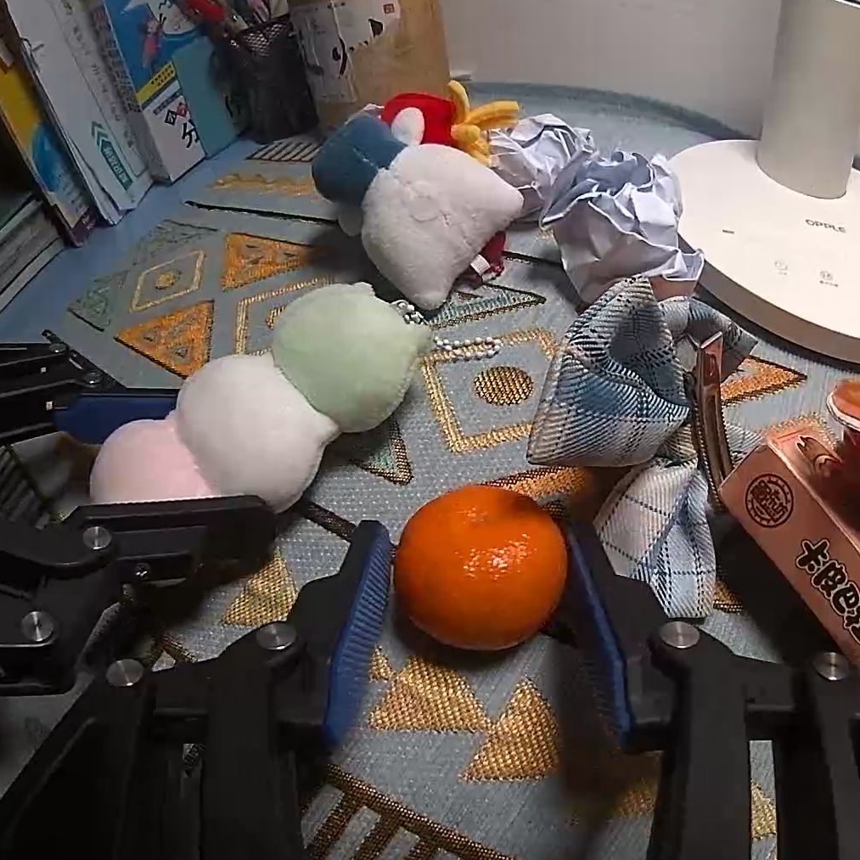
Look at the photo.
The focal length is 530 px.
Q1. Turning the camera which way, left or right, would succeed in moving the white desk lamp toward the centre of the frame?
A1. right

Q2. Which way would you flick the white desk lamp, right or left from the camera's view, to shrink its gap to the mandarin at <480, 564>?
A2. left

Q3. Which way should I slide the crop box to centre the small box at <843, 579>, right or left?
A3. right

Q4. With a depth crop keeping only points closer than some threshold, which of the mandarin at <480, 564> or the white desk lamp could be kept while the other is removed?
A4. the mandarin

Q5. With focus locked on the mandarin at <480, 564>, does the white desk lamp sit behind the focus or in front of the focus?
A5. behind the focus

